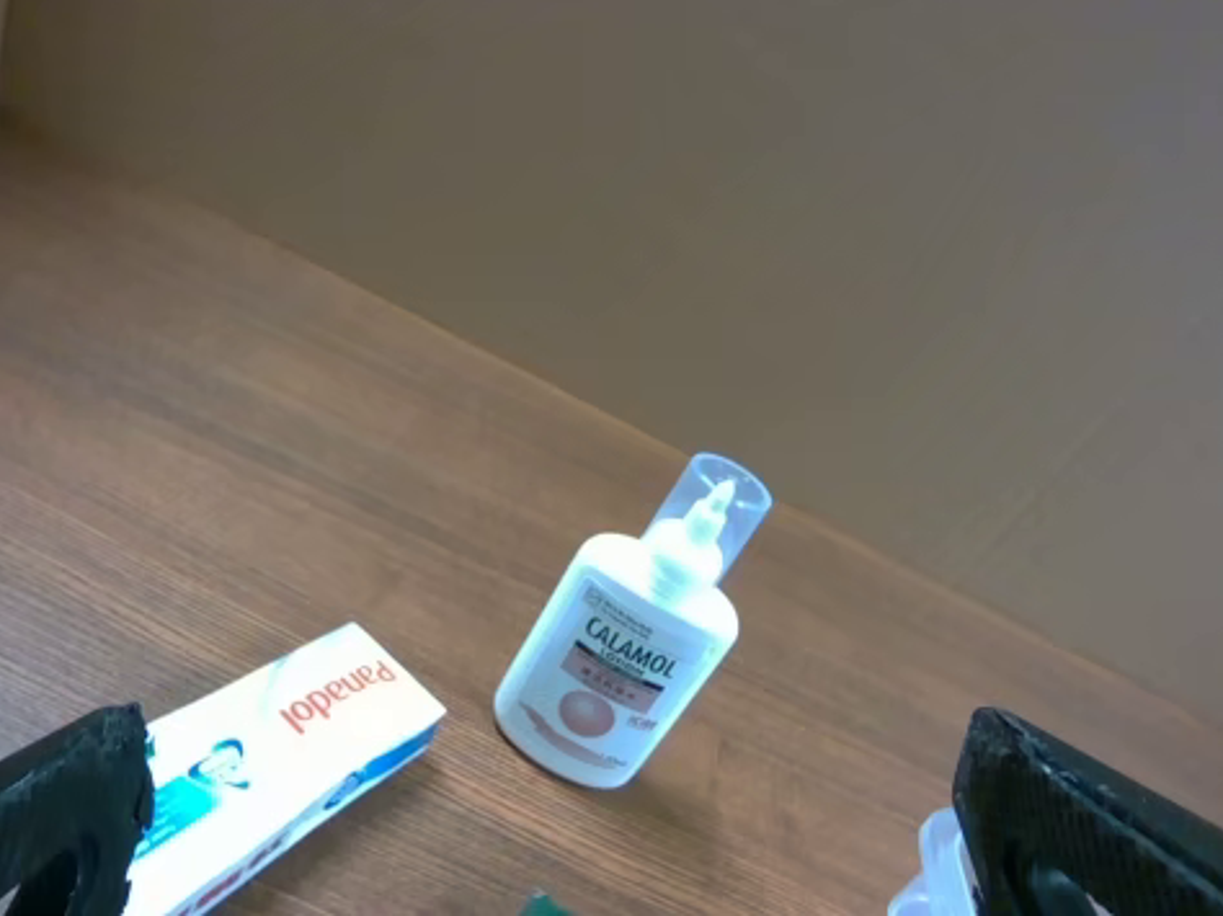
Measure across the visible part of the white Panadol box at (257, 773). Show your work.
Actual span ≈ 4.9 cm
Opposite edges: (203, 700), (301, 834)
Apparent span = sqrt((301 - 203)^2 + (834 - 700)^2) = 166 px
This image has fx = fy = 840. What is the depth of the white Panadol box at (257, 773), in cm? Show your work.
Distance from the camera = focal length * actual span / apparent span = 840 * 4.9 / 166 = 24.8 cm
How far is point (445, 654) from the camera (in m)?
0.353
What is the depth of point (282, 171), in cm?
61.0
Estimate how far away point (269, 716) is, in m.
0.255
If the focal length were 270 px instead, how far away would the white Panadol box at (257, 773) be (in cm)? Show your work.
Distance from the camera = focal length * actual span / apparent span = 270 * 4.9 / 166 = 8.0 cm
